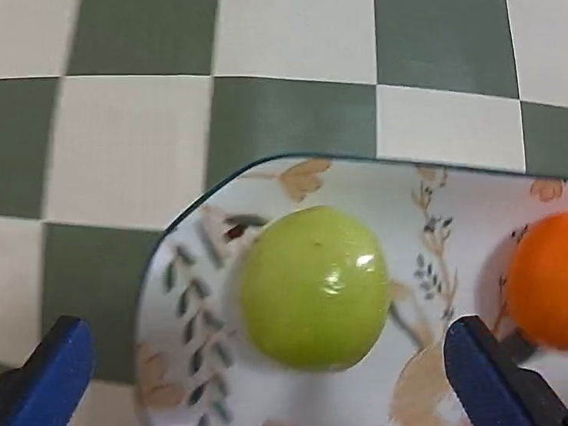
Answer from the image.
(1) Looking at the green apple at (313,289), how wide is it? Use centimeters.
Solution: That'd be about 5.6 centimeters.
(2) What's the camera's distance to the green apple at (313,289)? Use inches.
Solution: It's roughly 6.1 inches from the lens.
